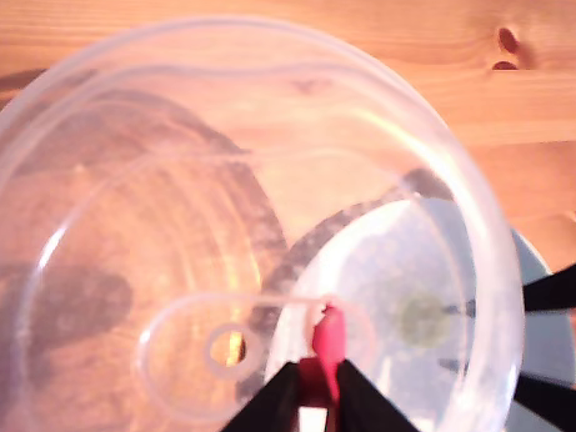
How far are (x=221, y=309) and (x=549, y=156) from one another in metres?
0.239

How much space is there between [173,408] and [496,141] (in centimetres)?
24.7

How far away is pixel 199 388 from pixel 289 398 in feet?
0.536

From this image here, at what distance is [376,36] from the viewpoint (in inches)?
12.88

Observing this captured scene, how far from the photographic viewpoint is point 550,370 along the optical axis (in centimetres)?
33.3

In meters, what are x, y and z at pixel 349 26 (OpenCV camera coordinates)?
(0.034, -0.104, 0.320)

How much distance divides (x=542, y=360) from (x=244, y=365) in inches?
7.40

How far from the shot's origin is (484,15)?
35.9cm

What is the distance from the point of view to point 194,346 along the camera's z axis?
10.36 inches

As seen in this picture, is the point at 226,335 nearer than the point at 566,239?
Yes

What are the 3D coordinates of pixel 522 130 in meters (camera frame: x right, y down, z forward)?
(0.150, -0.054, 0.363)

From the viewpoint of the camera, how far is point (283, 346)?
271 mm

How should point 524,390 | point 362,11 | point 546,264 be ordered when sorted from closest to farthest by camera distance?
point 524,390 < point 362,11 < point 546,264

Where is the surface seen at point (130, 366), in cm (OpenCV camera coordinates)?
(-7.0, 6.8, 25.1)

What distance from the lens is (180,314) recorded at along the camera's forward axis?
26.4 centimetres

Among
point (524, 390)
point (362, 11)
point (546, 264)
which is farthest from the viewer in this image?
point (546, 264)

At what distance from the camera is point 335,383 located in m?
0.119

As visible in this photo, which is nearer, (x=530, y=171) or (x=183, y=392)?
(x=183, y=392)

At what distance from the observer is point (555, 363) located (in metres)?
0.334

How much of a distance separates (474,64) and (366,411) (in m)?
0.299

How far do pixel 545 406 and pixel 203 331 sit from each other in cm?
15.9

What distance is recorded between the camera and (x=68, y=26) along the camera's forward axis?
0.864 ft
